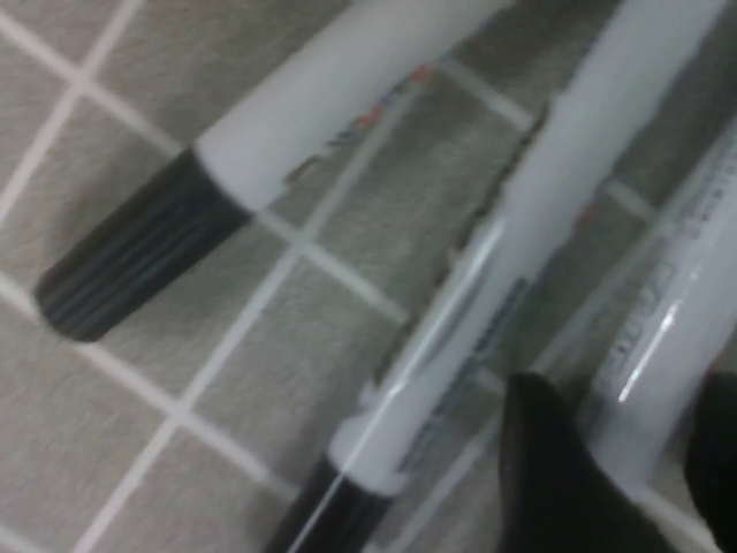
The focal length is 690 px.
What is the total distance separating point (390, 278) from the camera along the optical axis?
0.126 meters

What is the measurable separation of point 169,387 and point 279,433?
0.023 metres

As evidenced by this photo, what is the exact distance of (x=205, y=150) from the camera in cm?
11.2

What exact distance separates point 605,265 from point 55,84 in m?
0.104

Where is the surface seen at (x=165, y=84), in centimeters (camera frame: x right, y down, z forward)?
(-3.5, -3.6, 12.6)

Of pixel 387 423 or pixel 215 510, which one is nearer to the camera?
pixel 387 423

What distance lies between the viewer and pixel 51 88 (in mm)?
128

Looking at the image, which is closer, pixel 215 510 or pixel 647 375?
pixel 647 375

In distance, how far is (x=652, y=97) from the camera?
0.336ft

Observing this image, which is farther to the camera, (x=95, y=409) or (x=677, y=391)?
(x=95, y=409)

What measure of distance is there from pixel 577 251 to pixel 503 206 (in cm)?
2.6

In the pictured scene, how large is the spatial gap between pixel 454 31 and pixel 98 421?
96 millimetres

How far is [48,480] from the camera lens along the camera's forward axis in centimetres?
13.7

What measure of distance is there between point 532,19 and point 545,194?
0.035 metres

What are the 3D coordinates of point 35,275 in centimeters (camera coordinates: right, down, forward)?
(-6.1, -0.2, 13.2)

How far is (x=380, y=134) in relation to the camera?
12.3 centimetres

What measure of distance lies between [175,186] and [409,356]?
4.6 cm

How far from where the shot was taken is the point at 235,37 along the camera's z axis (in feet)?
0.405

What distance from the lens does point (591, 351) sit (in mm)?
125

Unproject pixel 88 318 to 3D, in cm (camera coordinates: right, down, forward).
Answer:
(-4.6, 0.6, 11.8)

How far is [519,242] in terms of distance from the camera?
0.341ft
